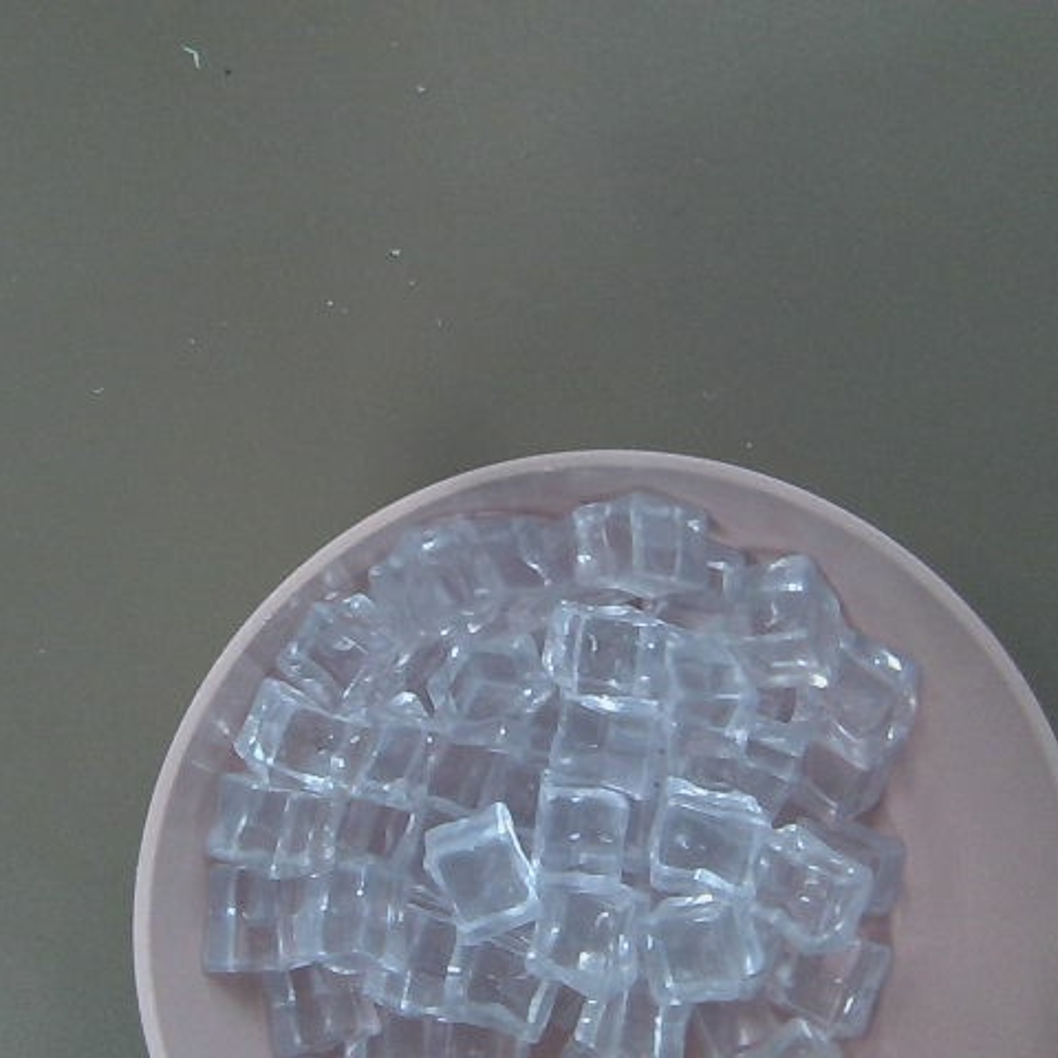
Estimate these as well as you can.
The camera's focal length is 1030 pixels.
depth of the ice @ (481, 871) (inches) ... 10
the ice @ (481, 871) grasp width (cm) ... 2
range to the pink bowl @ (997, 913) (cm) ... 23
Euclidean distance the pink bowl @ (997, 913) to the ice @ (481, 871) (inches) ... 5
